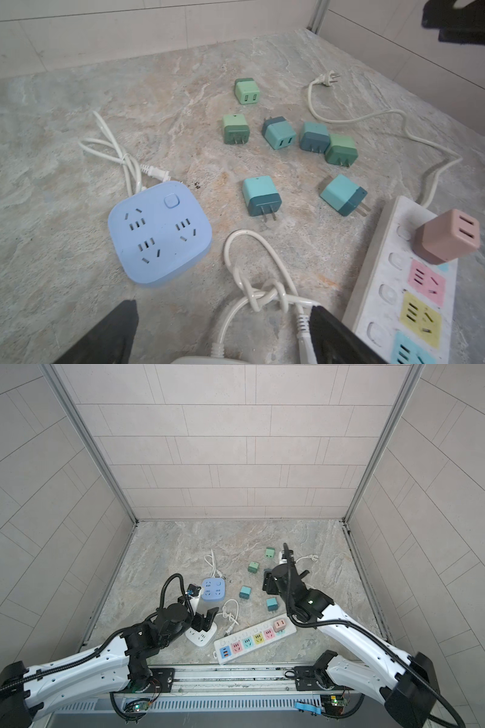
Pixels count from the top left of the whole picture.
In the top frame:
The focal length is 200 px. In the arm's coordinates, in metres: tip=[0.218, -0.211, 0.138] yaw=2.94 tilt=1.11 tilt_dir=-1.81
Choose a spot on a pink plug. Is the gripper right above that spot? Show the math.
Pink plug: at (446, 241)
Going straight down, the gripper lands at: (209, 336)
Gap right in the image ≈ 0.231 m
Gap up in the image ≈ 0.069 m
Image right, in the arm's axes = (cos(yaw), sin(yaw)) = (cos(2.94), sin(2.94)) = (-0.980, 0.200)
Image up, in the arm's axes = (-sin(yaw), cos(yaw)) = (-0.200, -0.980)
Move = gap right × image right + gap up × image up = 0.231 × (-0.980, 0.200) + 0.069 × (-0.200, -0.980) = (-0.240, -0.021) m
New position = tip + move = (0.218, -0.211) + (-0.240, -0.021) = (-0.022, -0.232) m
Distance to move = √((-0.240)² + (-0.021)²) = 0.241 m
Lined up (within 0.02 m)? 0.241 ≥ 0.02, so no
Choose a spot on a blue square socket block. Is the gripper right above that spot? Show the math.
Blue square socket block: at (159, 236)
Going straight down, the gripper lands at: (209, 336)
Gap right in the image ≈ -0.057 m
Gap up in the image ≈ 0.081 m
Image right, in the arm's axes = (cos(yaw), sin(yaw)) = (cos(2.94), sin(2.94)) = (-0.980, 0.200)
Image up, in the arm's axes = (-sin(yaw), cos(yaw)) = (-0.200, -0.980)
Move = gap right × image right + gap up × image up = -0.057 × (-0.980, 0.200) + 0.081 × (-0.200, -0.980) = (0.040, -0.091) m
New position = tip + move = (0.218, -0.211) + (0.040, -0.091) = (0.258, -0.302) m
Distance to move = √(0.040² + (-0.091)²) = 0.099 m
Lined up (within 0.02 m)? 0.099 ≥ 0.02, so no
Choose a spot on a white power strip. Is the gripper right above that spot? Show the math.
White power strip: at (376, 277)
Going straight down, the gripper lands at: (209, 336)
Gap right in the image ≈ 0.174 m
Gap up in the image ≈ 0.047 m
Image right, in the arm's axes = (cos(yaw), sin(yaw)) = (cos(2.94), sin(2.94)) = (-0.980, 0.200)
Image up, in the arm's axes = (-sin(yaw), cos(yaw)) = (-0.200, -0.980)
Move = gap right × image right + gap up × image up = 0.174 × (-0.980, 0.200) + 0.047 × (-0.200, -0.980) = (-0.180, -0.011) m
New position = tip + move = (0.218, -0.211) + (-0.180, -0.011) = (0.038, -0.222) m
Distance to move = √((-0.180)² + (-0.011)²) = 0.180 m
Lined up (within 0.02 m)? 0.180 ≥ 0.02, so no
